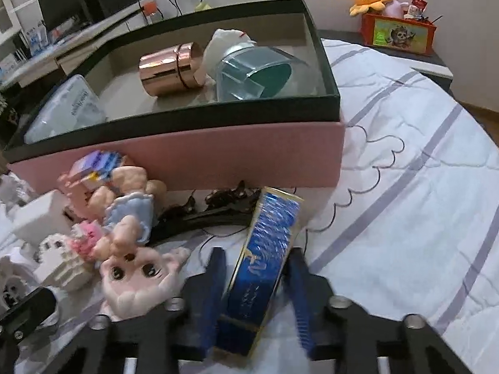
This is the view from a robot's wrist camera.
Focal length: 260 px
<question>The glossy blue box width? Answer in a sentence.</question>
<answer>A gripper closing on the glossy blue box needs an opening of about 0.019 meters.</answer>
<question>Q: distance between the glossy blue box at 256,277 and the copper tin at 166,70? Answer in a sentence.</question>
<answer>Between the glossy blue box at 256,277 and the copper tin at 166,70, the distance is 0.190 meters.</answer>
